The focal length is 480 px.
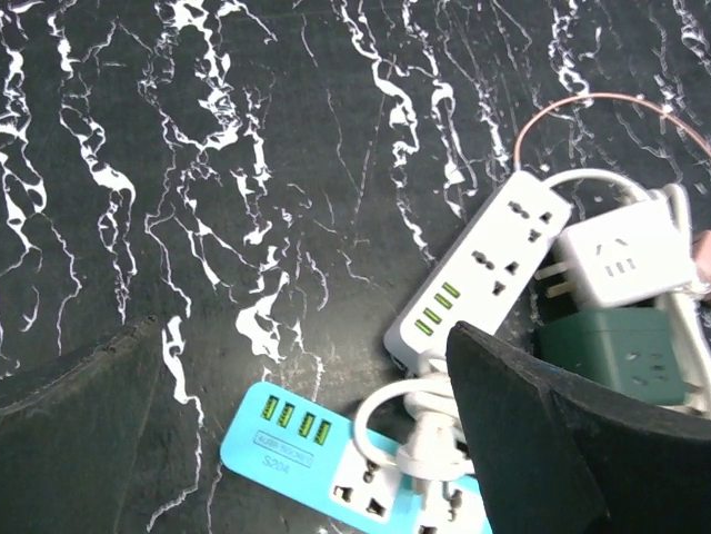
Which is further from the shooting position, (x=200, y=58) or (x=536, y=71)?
(x=536, y=71)

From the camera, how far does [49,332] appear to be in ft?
0.869

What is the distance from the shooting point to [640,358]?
0.950ft

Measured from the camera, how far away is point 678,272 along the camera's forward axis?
30.5 cm

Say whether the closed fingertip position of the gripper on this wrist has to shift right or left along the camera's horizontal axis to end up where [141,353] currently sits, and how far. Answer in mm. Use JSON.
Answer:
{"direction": "left", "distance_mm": 42}

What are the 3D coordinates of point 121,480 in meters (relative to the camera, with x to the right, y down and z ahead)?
(-0.059, 0.054, 0.114)

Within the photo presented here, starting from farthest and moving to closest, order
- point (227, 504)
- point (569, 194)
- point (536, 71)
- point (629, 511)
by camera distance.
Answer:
point (536, 71) → point (569, 194) → point (227, 504) → point (629, 511)

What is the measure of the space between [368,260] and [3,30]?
0.310 m

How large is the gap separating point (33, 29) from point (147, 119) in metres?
0.112

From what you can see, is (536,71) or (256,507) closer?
(256,507)

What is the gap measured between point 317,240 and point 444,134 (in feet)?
0.461

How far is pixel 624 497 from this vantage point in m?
0.069

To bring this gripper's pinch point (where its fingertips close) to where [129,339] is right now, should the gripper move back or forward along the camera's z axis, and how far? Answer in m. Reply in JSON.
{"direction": "back", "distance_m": 0.030}

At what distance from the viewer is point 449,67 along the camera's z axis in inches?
16.09

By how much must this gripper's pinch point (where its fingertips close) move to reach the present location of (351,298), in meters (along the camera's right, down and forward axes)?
(0.013, 0.002, 0.171)

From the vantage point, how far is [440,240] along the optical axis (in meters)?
0.350

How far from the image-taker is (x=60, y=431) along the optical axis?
0.277 ft

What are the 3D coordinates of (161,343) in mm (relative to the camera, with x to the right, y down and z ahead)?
(-117, 46, 279)

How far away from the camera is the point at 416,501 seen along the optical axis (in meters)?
0.257

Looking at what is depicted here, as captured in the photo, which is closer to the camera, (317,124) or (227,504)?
(227,504)

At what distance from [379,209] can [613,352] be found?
16.9 centimetres

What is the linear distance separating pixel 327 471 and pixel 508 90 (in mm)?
335

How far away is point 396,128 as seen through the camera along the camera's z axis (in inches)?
14.73

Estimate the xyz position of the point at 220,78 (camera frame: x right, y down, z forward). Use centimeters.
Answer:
(-10.1, -14.1, 35.2)

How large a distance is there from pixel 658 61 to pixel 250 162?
0.398 meters

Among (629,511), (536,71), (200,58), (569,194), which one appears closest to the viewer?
(629,511)

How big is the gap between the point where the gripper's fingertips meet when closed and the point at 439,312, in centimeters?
16.4
